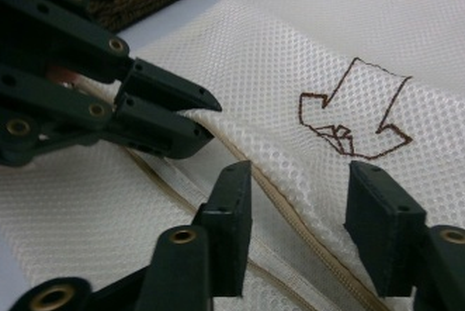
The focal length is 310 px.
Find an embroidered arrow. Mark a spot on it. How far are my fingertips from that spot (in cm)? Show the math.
Where the fingertips would meet: at (298, 190), depth ≈ 11.2 cm
Embroidered arrow: at (350, 141), depth ≈ 15.1 cm
Forward = object depth - fingertip depth = 15.1 - 11.2 = 3.9 cm
Right of the fingertips ≈ 2.9 cm
Down from the fingertips ≈ -2.2 cm
Distance = √(forward² + right² + down²) = √(3.9² + 2.9² + (-2.2)²) = 5.3 cm
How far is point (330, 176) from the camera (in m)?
0.132
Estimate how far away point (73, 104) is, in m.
0.101
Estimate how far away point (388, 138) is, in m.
0.149
